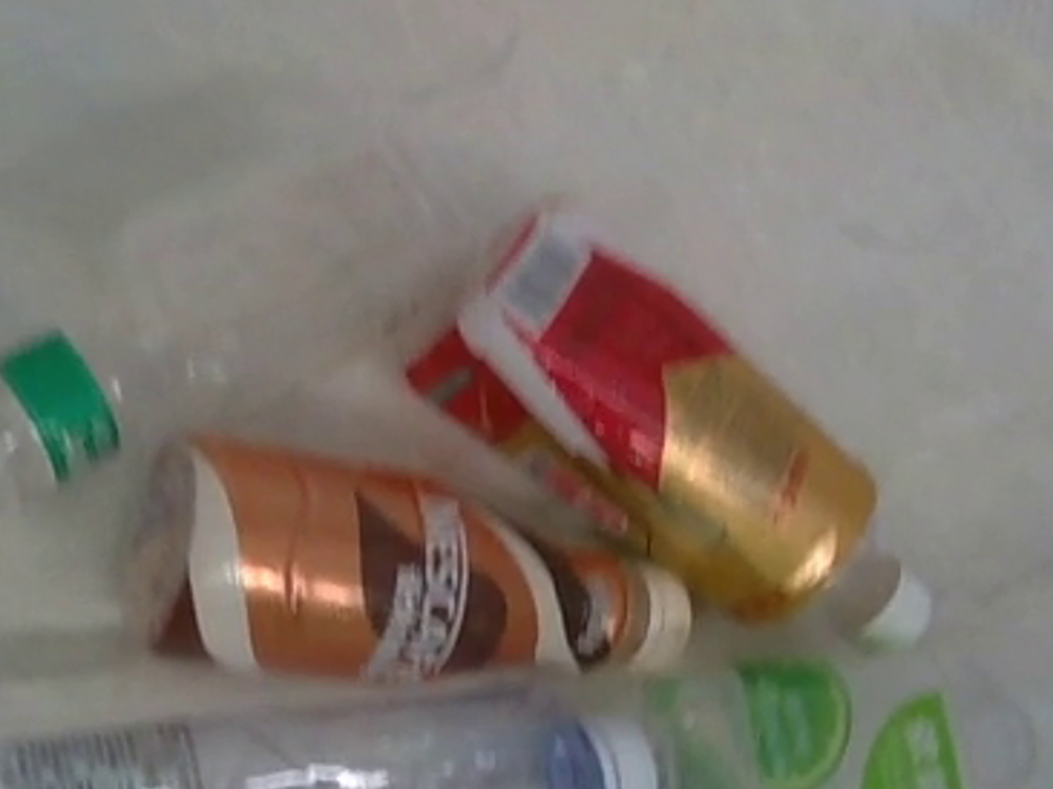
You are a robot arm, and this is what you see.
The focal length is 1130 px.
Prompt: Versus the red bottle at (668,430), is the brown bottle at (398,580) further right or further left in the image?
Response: left

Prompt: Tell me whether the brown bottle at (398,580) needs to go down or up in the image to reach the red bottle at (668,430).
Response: up

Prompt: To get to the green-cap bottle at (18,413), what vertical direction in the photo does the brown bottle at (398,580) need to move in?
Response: up

